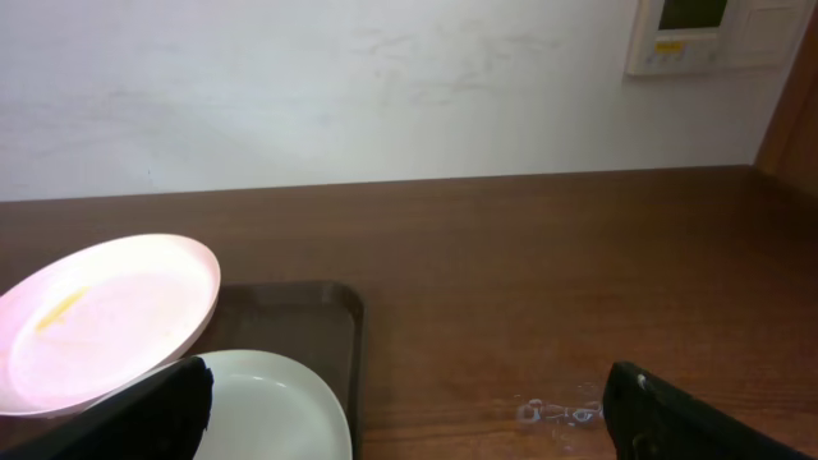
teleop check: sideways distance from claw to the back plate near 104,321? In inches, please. left 10.7 inches
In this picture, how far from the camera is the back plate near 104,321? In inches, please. 14.5 inches
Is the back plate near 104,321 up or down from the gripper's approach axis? down
